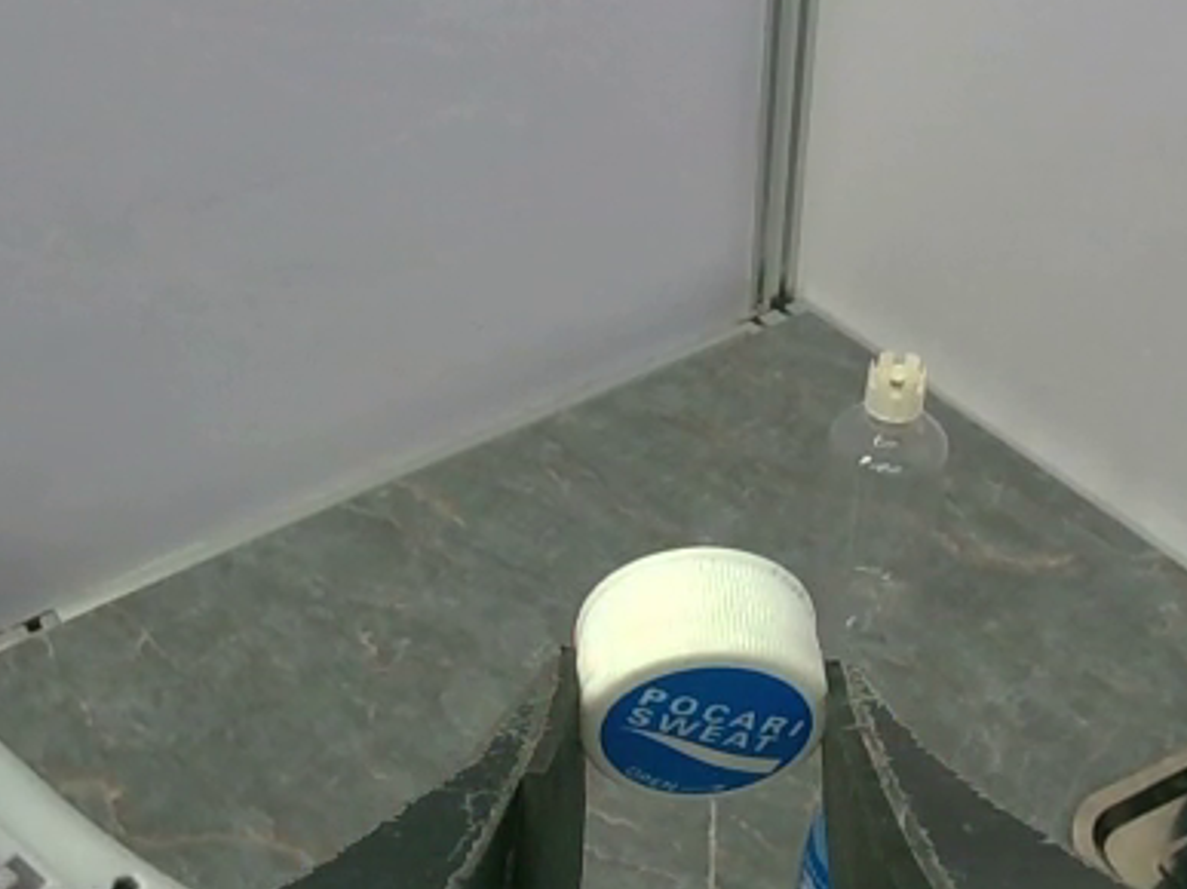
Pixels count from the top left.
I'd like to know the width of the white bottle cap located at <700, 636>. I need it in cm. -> Maybe 2.7cm.
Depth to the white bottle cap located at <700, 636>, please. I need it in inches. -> 5.1in or so.
